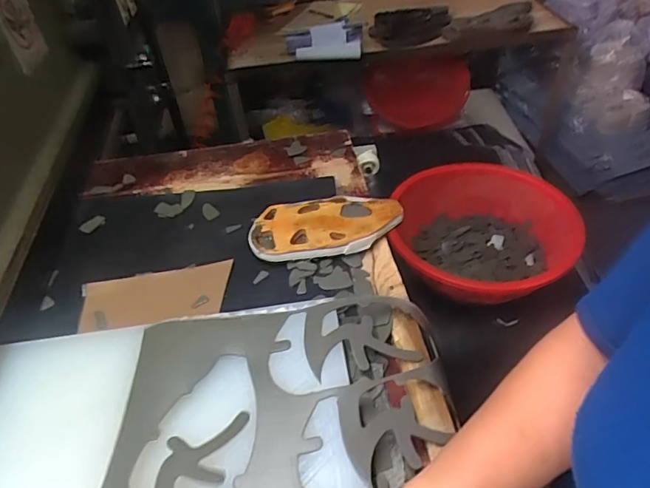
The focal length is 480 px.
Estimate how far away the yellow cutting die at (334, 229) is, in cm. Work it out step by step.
Endpoints: (247, 235), (403, 217)
Actual span ≈ 22.8 cm
Span in pixels = sqrt((403 - 247)^2 + (235 - 217)^2) = 157 px
Distance = focal length * actual span / span in pixels = 480 * 22.8 / 157 = 69.7 cm
